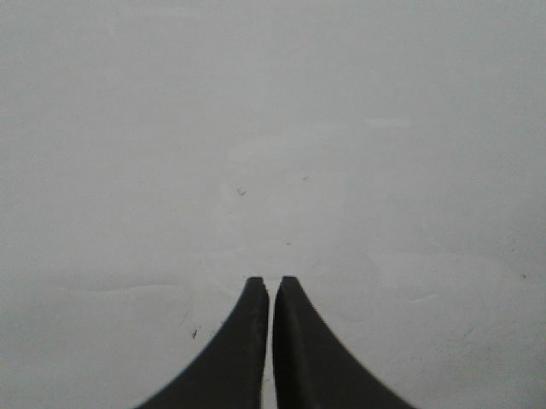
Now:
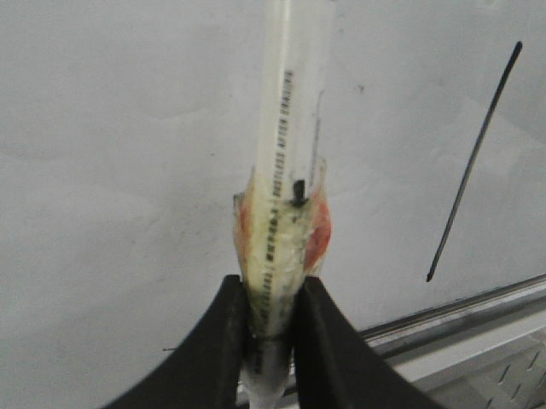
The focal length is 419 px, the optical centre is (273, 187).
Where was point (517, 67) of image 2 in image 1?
out of view
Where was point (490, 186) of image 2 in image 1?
out of view
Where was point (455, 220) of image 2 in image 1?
out of view
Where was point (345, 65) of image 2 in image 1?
[513, 264]
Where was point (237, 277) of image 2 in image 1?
on the gripper
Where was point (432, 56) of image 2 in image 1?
out of view
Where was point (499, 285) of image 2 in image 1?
out of view
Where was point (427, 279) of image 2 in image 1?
out of view
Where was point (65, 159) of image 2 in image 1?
[363, 322]
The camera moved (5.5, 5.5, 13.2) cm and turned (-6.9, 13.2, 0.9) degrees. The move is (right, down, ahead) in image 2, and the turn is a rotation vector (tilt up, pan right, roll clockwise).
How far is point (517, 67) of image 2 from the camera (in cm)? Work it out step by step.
In image 1: out of view, so can't triangulate
Estimated depth ~ 18.8 cm
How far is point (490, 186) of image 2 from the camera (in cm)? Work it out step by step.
In image 1: out of view, so can't triangulate
Estimated depth ~ 21.9 cm
